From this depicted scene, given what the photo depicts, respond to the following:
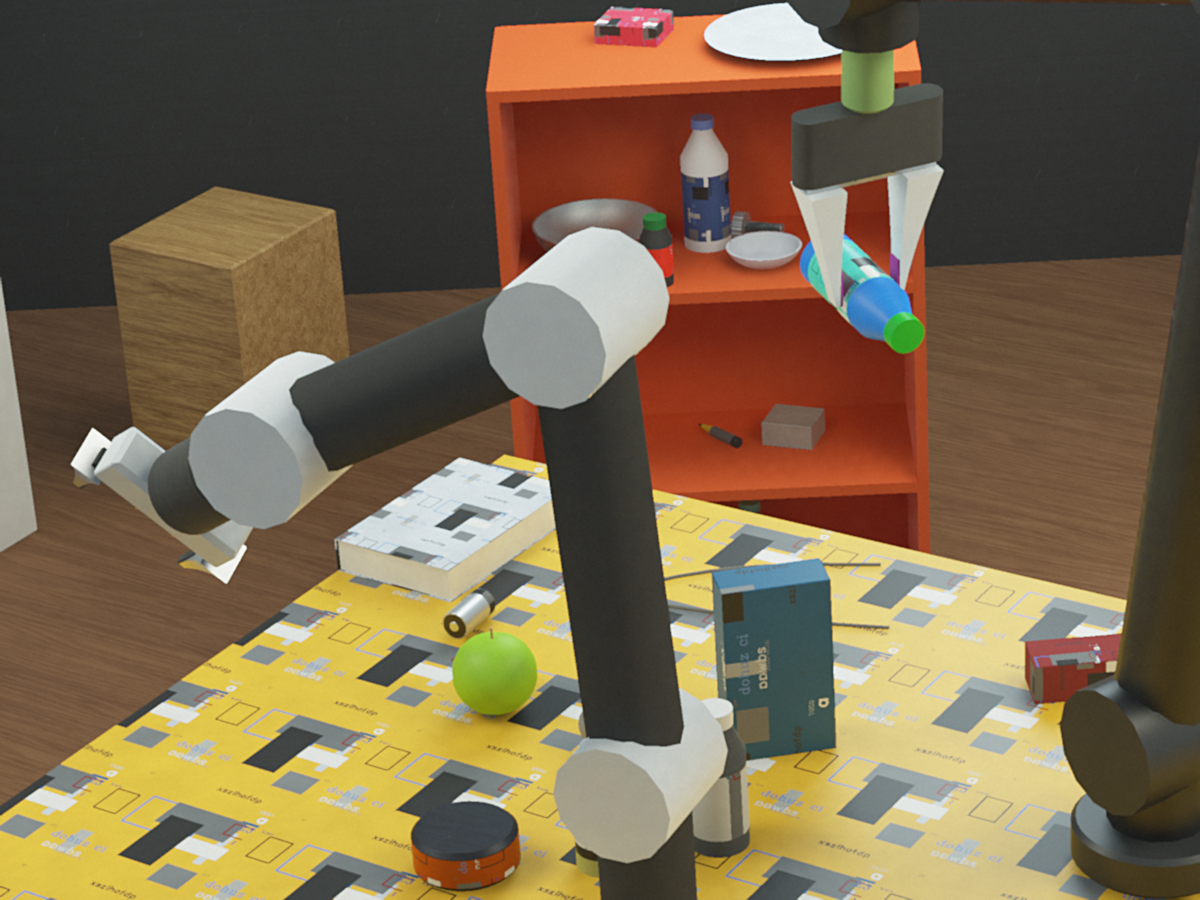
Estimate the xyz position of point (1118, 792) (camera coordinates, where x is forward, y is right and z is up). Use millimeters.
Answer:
(2571, 390, -258)

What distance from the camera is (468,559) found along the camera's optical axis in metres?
3.100

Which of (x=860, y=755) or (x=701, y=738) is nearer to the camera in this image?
(x=701, y=738)

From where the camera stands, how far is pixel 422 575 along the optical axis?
122.01 inches

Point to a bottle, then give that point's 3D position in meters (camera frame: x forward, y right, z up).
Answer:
[868, 298], at (2.717, 0.213, 0.120)

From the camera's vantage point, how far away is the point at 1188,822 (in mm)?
2595

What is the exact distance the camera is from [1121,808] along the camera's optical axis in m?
2.574

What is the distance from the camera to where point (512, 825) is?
2.674m

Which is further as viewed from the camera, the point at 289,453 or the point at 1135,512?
the point at 1135,512

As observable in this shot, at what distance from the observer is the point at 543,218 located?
15.105 feet

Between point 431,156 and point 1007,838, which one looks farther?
point 431,156

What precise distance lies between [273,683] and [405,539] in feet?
0.746

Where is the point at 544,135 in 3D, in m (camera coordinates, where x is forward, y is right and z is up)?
(4.632, -0.075, 0.426)

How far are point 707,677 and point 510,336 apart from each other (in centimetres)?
74.2

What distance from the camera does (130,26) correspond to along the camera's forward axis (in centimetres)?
584.5

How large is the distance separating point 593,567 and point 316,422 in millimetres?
213

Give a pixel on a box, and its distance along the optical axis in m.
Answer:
(776, 656), 2.771 m

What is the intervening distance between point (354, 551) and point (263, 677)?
0.199 meters

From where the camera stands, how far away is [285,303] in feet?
17.068
